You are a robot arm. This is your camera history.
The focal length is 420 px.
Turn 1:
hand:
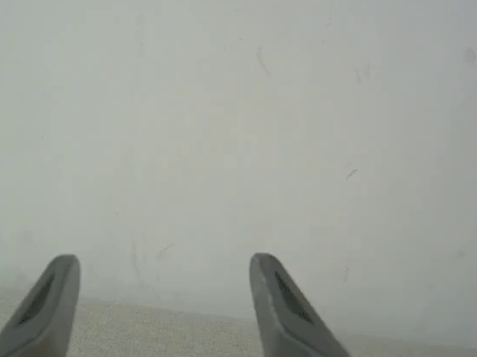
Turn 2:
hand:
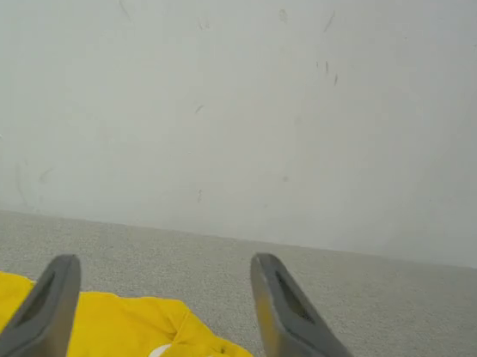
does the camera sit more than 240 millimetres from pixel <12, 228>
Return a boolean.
true

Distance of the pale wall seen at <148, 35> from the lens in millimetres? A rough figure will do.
544 millimetres

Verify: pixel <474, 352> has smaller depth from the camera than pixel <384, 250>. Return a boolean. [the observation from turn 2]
true

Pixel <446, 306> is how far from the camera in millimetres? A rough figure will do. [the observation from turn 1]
544 millimetres

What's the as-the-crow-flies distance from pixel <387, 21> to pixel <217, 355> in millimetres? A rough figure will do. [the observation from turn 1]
354 millimetres

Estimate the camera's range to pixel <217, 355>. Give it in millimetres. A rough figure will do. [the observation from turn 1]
346 millimetres

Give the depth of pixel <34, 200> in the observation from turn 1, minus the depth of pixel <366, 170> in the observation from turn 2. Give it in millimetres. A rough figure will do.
-204 millimetres

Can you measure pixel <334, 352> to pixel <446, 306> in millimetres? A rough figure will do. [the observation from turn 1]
538 millimetres

